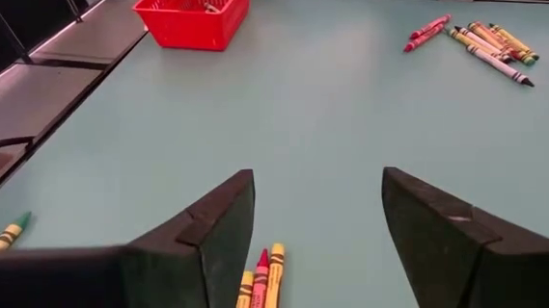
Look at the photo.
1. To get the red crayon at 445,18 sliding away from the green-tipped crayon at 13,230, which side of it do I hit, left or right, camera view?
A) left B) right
A
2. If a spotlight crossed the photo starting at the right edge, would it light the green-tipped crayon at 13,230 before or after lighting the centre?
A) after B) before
A
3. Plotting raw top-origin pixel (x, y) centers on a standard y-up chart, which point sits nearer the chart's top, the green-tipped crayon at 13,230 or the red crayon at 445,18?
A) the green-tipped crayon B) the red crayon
A
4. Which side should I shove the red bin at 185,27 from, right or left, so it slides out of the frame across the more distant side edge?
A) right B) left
B
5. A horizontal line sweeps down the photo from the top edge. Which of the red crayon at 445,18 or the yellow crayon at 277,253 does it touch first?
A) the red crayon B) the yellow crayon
A
